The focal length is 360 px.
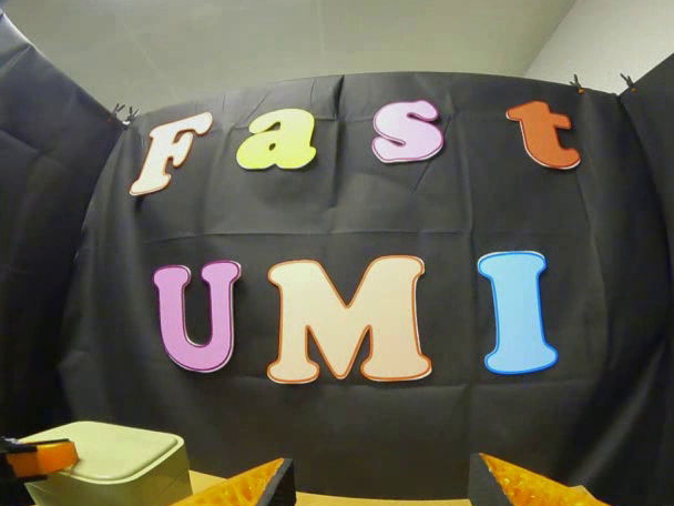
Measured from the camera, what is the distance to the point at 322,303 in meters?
0.770

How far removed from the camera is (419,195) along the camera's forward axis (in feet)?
2.748

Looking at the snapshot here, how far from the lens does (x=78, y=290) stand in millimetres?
946

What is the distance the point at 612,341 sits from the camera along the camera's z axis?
1.929ft

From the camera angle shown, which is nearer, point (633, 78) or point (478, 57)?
point (633, 78)

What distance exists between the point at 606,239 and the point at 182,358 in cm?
107.2

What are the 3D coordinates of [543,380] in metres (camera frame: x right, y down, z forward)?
(0.426, 0.291, 0.605)

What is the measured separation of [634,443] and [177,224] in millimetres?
1349

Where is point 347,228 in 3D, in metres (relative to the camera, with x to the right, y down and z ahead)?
(0.024, -0.067, 0.837)

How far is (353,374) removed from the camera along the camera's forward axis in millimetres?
702

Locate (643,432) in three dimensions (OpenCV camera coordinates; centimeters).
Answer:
(70.8, 45.1, 49.6)

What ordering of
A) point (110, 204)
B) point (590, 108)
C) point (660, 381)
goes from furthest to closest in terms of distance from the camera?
point (110, 204)
point (590, 108)
point (660, 381)

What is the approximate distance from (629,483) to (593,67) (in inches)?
75.30

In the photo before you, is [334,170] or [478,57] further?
[478,57]

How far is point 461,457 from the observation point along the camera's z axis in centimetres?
59.2

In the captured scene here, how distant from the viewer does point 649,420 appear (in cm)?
50.2

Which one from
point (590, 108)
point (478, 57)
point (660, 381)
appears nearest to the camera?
point (660, 381)

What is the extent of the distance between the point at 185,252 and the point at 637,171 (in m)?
1.283

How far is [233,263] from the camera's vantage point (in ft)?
2.751

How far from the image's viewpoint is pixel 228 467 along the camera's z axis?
67.7 cm

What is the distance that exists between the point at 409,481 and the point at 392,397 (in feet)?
0.726

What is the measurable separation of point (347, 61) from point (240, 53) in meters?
0.751
